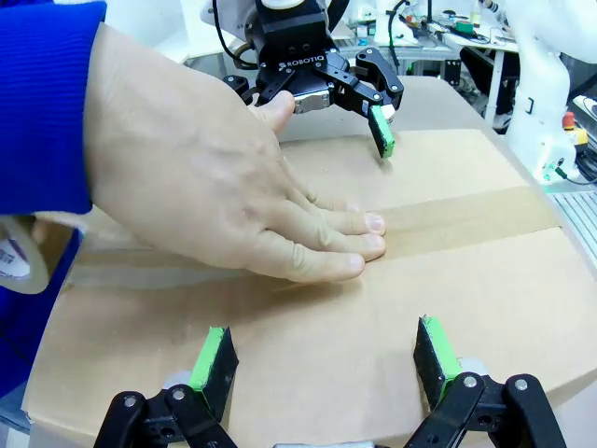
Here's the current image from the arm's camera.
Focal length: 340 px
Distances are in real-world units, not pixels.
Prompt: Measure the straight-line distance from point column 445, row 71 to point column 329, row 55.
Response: 148.0 cm

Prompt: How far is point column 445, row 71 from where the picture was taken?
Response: 142.3 cm

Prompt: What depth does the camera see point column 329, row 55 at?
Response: 26.7 cm

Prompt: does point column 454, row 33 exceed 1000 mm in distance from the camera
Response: Yes

